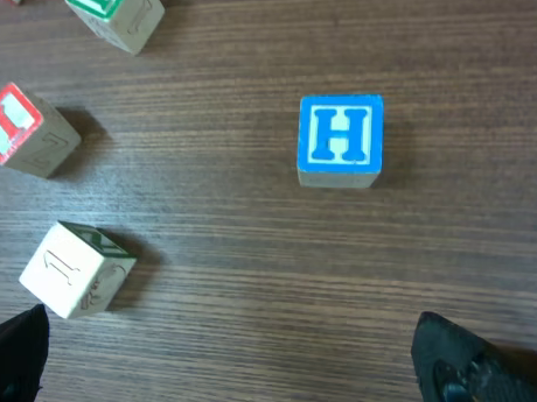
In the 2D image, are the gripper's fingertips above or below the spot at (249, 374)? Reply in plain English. In the 2D image, the gripper's fingertips are above the spot at (249, 374).
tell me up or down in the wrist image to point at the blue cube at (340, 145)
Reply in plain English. In the camera picture, the jaws need to travel toward the blue cube at (340, 145) by going up.
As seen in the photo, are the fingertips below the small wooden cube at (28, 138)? Yes.
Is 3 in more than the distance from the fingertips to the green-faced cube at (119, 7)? No.
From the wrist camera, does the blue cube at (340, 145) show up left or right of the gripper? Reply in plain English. Compared with the jaws, the blue cube at (340, 145) is off to the right.
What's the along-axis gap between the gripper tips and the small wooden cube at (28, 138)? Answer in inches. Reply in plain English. The small wooden cube at (28, 138) lies ahead of the gripper tips, along the gripper axis, by 3.7 in.
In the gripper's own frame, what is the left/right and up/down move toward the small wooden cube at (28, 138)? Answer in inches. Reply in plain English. The horizontal and vertical correction to target the small wooden cube at (28, 138) is 3.6 in left and 0.9 in up.
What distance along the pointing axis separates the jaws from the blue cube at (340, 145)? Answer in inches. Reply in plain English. Moving straight along its axis, the tool tip reaches the level of the blue cube at (340, 145) after 2.5 in.
